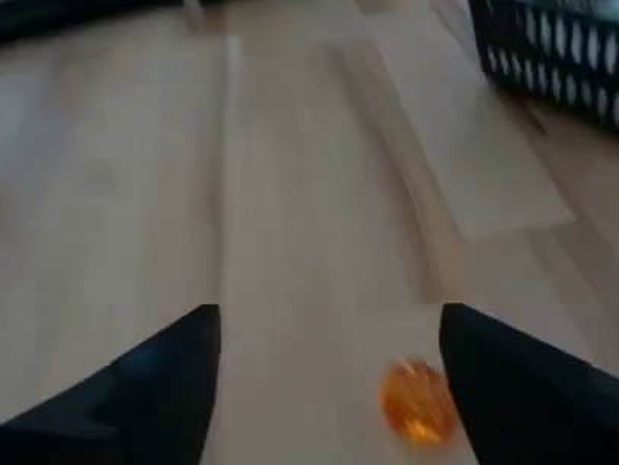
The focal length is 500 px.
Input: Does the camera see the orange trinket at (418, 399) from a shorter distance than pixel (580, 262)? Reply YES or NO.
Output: YES
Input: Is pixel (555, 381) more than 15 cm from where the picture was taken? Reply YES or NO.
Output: NO
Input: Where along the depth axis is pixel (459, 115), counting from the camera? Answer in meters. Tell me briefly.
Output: The camera sees pixel (459, 115) at a depth of 0.245 m.
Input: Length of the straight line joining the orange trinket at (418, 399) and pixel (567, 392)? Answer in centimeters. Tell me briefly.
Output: Between the orange trinket at (418, 399) and pixel (567, 392), the distance is 8.5 cm.
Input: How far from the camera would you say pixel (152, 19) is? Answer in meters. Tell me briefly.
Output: The camera sees pixel (152, 19) at a depth of 0.401 m.
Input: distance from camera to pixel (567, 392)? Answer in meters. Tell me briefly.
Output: From the lens, pixel (567, 392) is about 0.069 m away.
